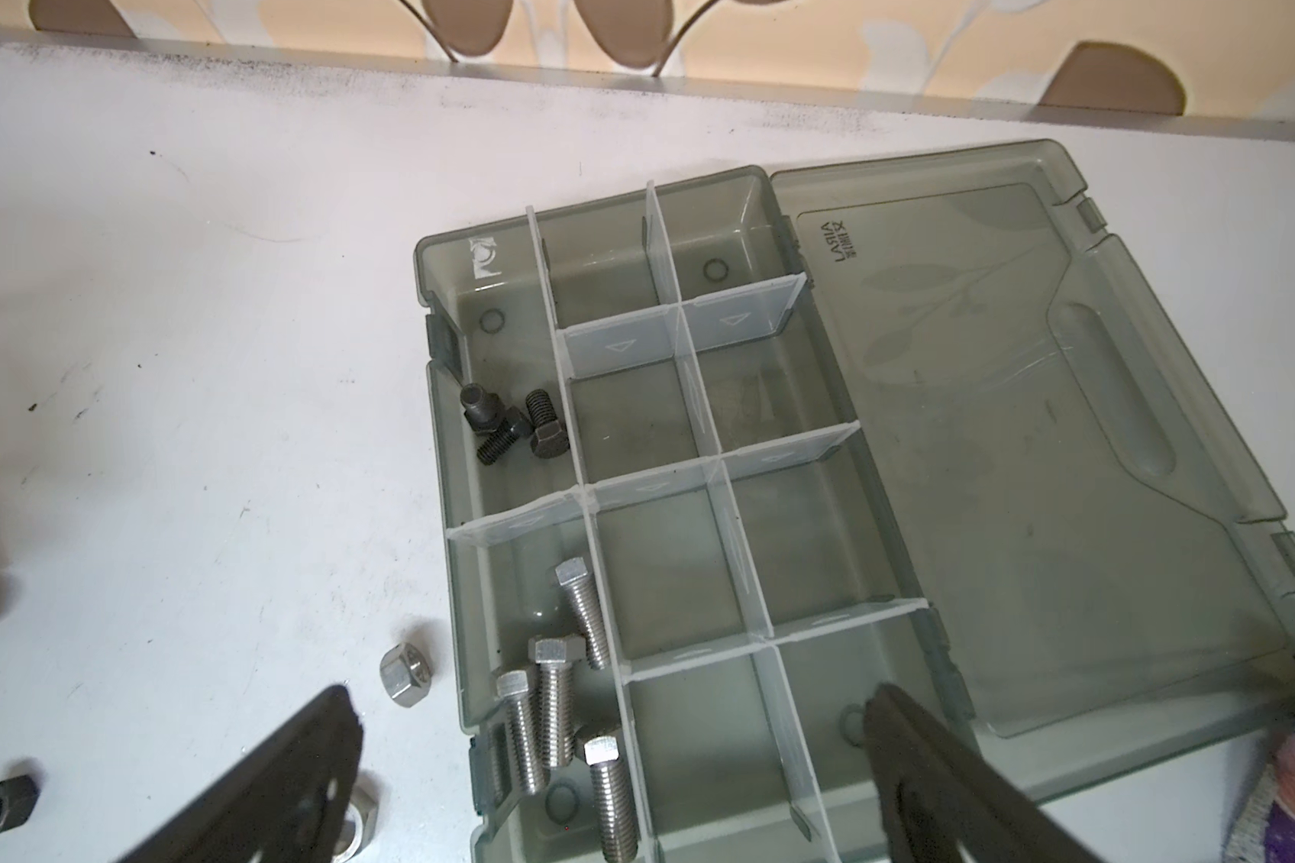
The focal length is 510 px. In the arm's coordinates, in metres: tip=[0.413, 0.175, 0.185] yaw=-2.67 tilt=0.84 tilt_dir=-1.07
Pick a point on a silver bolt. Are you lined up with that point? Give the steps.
Silver bolt: at (576, 582)
Spot straight below the gripper: (616, 672)
Offset right in the picture ≈ -0.019 m
Offset up in the picture ≈ 0.035 m
Picture right, in the arm's axes = (cos(yaw), sin(yaw)) = (cos(-2.67), sin(-2.67)) = (-0.891, -0.454)
Picture up, in the arm's axes = (-sin(yaw), cos(yaw)) = (0.454, -0.891)
Move = offset right × picture right + offset up × picture up = -0.019 × (-0.891, -0.454) + 0.035 × (0.454, -0.891) = (0.033, -0.023) m
Goal = tip + move = (0.413, 0.175) + (0.033, -0.023) = (0.446, 0.152) m
Length of the move = √(0.033² + (-0.023)²) = 0.040 m
Lined up (within 0.02 m)? 0.040 ≥ 0.02, so no
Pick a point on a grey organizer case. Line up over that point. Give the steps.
Grey organizer case: at (907, 467)
Spot straight below the gripper: (616, 672)
Offset right in the picture ≈ 0.157 m
Offset up in the picture ≈ 0.090 m
Picture right, in the arm's axes = (cos(yaw), sin(yaw)) = (cos(-2.67), sin(-2.67)) = (-0.891, -0.454)
Picture up, in the arm's axes = (-sin(yaw), cos(yaw)) = (0.454, -0.891)
Move = offset right × picture right + offset up × picture up = 0.157 × (-0.891, -0.454) + 0.090 × (0.454, -0.891) = (-0.099, -0.151) m
Goal = tip + move = (0.413, 0.175) + (-0.099, -0.151) = (0.314, 0.024) m
Length of the move = √((-0.099)² + (-0.151)²) = 0.181 m
Already lined up (within 0.02 m)? 0.181 ≥ 0.02, so no
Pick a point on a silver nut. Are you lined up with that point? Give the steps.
Silver nut: at (403, 665)
Spot straight below the gripper: (616, 672)
Offset right in the picture ≈ -0.099 m
Offset up in the picture ≈ 0.001 m
Picture right, in the arm's axes = (cos(yaw), sin(yaw)) = (cos(-2.67), sin(-2.67)) = (-0.891, -0.454)
Picture up, in the arm's axes = (-sin(yaw), cos(yaw)) = (0.454, -0.891)
Move = offset right × picture right + offset up × picture up = -0.099 × (-0.891, -0.454) + 0.001 × (0.454, -0.891) = (0.089, 0.044) m
Goal = tip + move = (0.413, 0.175) + (0.089, 0.044) = (0.502, 0.219) m
Length of the move = √(0.089² + 0.044²) = 0.099 m
Lined up (within 0.02 m)? 0.099 ≥ 0.02, so no
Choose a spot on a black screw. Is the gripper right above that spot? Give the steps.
Black screw: at (515, 429)
Spot straight below the gripper: (616, 672)
Offset right in the picture ≈ -0.054 m
Offset up in the picture ≈ 0.110 m
Picture right, in the arm's axes = (cos(yaw), sin(yaw)) = (cos(-2.67), sin(-2.67)) = (-0.891, -0.454)
Picture up, in the arm's axes = (-sin(yaw), cos(yaw)) = (0.454, -0.891)
Move = offset right × picture right + offset up × picture up = -0.054 × (-0.891, -0.454) + 0.110 × (0.454, -0.891) = (0.098, -0.073) m
Goal = tip + move = (0.413, 0.175) + (0.098, -0.073) = (0.511, 0.102) m
Length of the move = √(0.098² + (-0.073)²) = 0.122 m
Lined up (within 0.02 m)? 0.122 ≥ 0.02, so no
